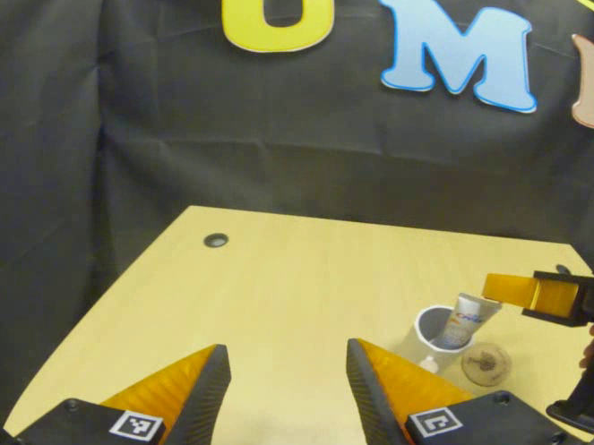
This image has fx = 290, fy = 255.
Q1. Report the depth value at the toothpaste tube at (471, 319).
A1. Around 10.3in

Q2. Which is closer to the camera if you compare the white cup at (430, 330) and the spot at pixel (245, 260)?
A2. The white cup at (430, 330)

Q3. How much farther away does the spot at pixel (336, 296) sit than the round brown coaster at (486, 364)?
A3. Around 6.8in

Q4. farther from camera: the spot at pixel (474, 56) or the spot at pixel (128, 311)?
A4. The spot at pixel (474, 56)

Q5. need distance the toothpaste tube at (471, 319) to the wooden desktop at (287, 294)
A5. Around 13.3in

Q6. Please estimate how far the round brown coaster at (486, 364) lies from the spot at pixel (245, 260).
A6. Around 21.1in

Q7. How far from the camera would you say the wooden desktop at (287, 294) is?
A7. Around 20.4in

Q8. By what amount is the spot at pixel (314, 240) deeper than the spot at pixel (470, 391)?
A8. Around 15.6in

